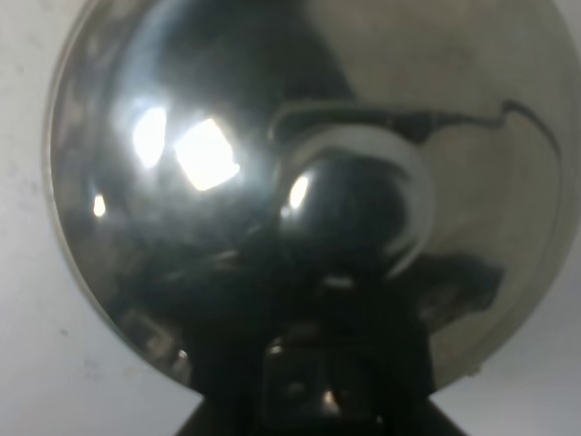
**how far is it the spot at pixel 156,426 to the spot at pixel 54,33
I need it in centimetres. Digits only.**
12.7

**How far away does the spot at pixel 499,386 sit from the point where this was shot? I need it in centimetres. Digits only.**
20.9

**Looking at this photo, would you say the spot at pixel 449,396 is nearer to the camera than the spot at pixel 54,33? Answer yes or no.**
no

